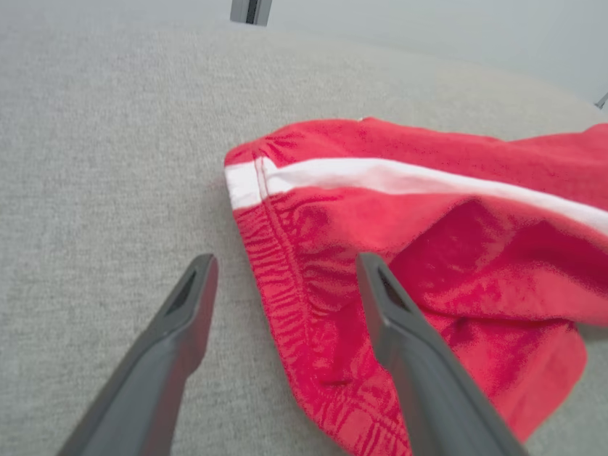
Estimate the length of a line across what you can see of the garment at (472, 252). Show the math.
Real size ≈ 13.9 cm
Endpoints: (425, 129), (539, 425)
Size in pixels = sqrt((539 - 425)^2 + (425 - 129)^2) = 317 px
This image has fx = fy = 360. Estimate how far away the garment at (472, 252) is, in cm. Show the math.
Depth = focal length * real size / size in pixels = 360 * 13.9 / 317 = 15.8 cm
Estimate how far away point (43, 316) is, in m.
0.130
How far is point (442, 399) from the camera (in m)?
0.064
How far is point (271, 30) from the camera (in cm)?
35.7
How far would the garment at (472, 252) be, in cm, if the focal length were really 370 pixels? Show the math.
Depth = focal length * real size / size in pixels = 370 * 13.9 / 317 = 16.2 cm
